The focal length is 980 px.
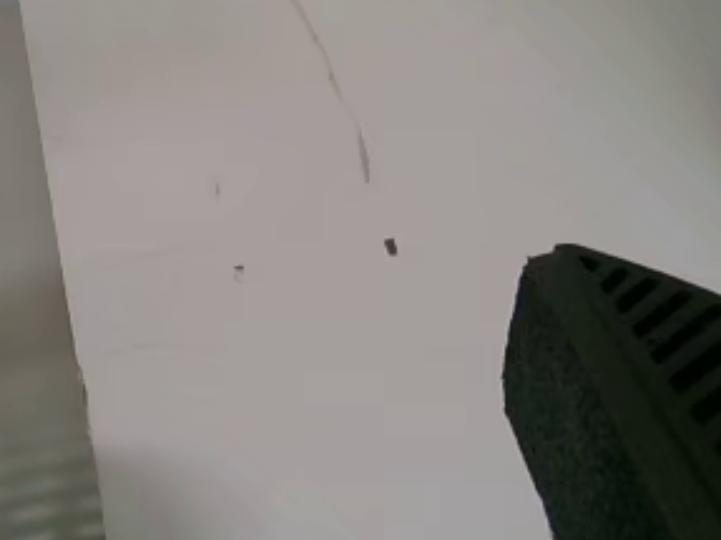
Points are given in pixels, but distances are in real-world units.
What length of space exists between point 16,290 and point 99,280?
18.1 centimetres

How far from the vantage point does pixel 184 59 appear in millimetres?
394

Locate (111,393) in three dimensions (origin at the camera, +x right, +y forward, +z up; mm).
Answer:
(-96, 373, -47)

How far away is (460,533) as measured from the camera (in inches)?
14.00

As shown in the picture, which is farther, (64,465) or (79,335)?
(64,465)

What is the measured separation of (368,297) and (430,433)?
5.3 cm

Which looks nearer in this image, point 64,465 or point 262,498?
point 262,498

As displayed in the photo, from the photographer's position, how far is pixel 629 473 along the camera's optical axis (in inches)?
3.44

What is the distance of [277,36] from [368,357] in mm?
134

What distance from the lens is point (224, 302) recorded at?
375mm

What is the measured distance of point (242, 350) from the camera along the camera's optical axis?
1.221 feet

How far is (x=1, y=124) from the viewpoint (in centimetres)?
55.3

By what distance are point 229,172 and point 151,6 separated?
82mm

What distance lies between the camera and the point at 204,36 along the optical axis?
0.395m

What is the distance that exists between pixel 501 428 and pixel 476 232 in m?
0.071

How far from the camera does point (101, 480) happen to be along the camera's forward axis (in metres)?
0.368

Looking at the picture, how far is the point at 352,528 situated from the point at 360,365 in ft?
0.188

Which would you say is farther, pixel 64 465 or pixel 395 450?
pixel 64 465

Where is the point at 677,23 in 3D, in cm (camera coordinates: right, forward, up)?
(11.7, 37.8, 9.2)

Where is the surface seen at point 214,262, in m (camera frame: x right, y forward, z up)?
(-0.057, 0.379, 0.003)

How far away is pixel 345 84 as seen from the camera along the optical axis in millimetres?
386
